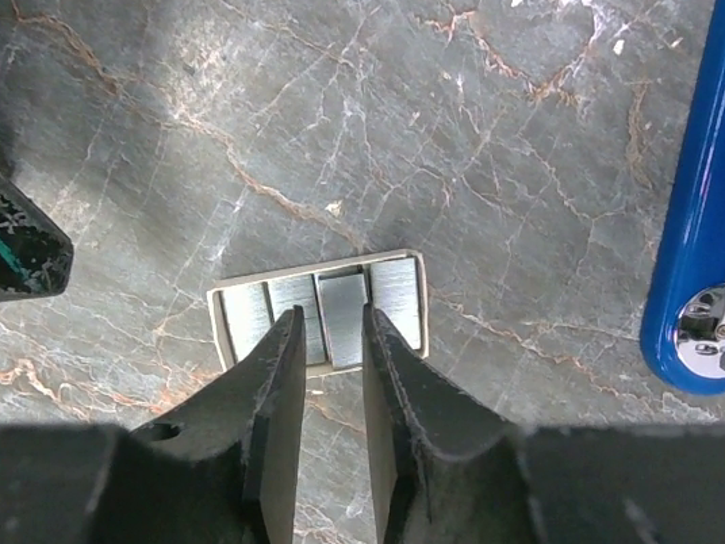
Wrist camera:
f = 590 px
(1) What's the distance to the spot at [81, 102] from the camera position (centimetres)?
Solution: 15.5 cm.
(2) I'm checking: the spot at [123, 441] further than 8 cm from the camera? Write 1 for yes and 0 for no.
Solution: 0
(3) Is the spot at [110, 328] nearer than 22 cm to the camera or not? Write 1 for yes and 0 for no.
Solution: 1
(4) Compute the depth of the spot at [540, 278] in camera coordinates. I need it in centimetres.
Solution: 17.4 cm.
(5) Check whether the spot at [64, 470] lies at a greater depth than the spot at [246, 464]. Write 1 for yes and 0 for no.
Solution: 0
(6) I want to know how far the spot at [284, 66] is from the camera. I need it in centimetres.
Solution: 15.6 cm.
